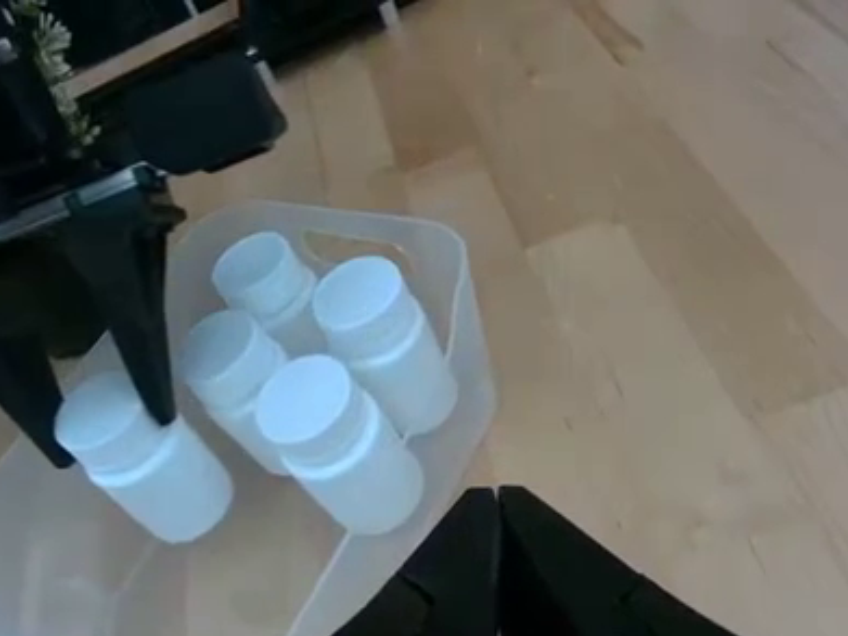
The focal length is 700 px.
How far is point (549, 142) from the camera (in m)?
0.386
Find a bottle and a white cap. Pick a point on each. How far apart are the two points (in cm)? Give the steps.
Bottle: at (350, 463), depth ≈ 24.1 cm
White cap: at (230, 359), depth ≈ 26.3 cm
Difference in the image plane ≈ 5.9 cm
Depth difference = 26.3 − 24.1 = 2.2 cm
Straight-line distance = √(difference in the image plane² + depth difference²) = √(5.9² + 2.2²) = 6.3 cm
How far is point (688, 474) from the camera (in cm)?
25.2
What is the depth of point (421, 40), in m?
0.499
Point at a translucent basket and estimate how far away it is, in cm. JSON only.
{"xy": [50, 582], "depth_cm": 32.6}
